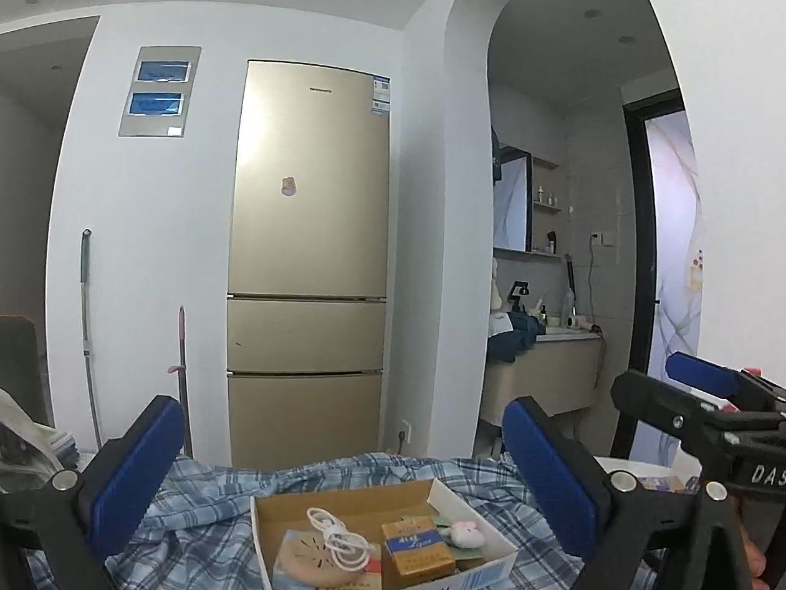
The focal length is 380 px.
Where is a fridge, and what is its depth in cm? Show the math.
Pixel: (311, 180)
Opposite edges: (229, 264), (386, 270)
Size in the image = √((386 − 229)² + (270 − 264)²) = 157 px
Physical size ≈ 51.2 cm
Distance = focal length × physical size ÷ size in the image = 380 × 51.2 ÷ 157 = 123.9 cm
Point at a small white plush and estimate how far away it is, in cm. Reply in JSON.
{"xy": [467, 537], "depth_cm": 32.0}
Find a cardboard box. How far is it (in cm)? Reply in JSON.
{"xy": [363, 509], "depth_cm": 42.4}
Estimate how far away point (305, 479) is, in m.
0.476
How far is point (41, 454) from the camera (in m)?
0.323
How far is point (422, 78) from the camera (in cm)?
161.4
